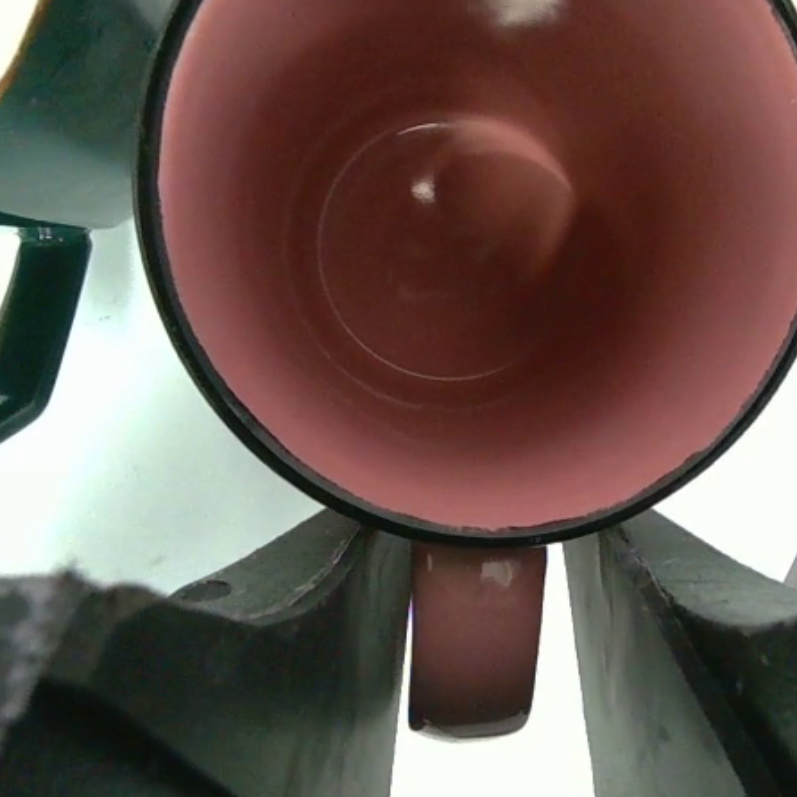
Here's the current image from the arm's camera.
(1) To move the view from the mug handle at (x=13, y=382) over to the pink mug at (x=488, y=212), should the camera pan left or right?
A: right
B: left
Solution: A
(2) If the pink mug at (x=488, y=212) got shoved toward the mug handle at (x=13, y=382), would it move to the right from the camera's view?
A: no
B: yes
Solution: A
